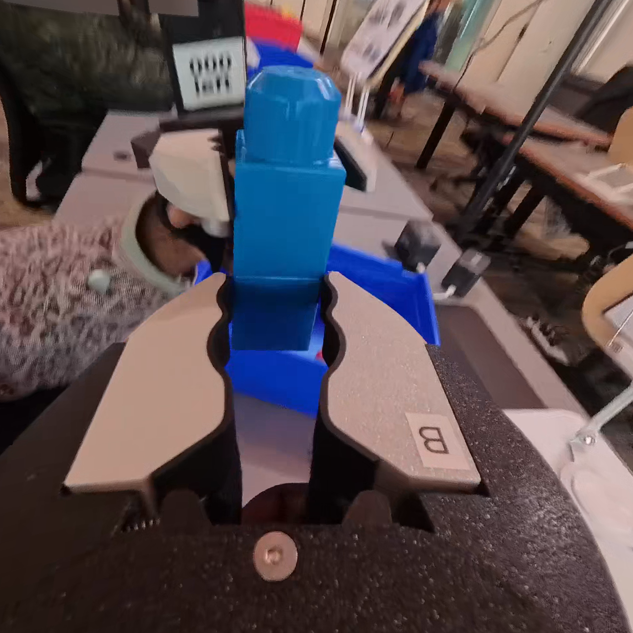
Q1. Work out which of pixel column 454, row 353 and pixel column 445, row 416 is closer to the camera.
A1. Pixel column 445, row 416.

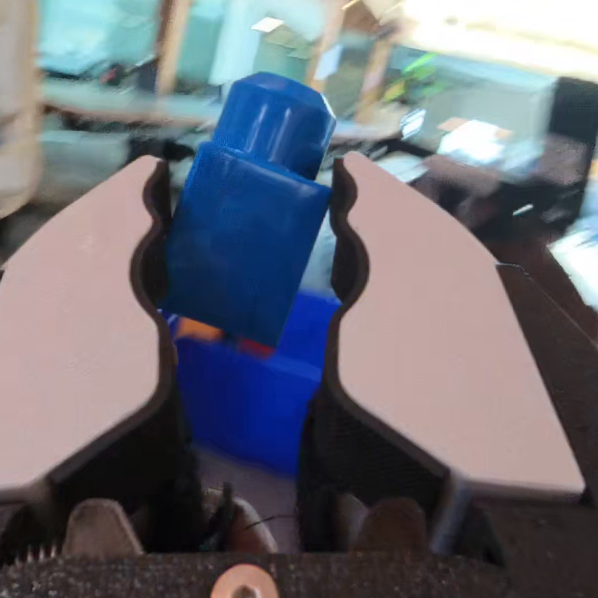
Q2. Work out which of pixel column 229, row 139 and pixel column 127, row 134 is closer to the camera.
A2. Pixel column 229, row 139.

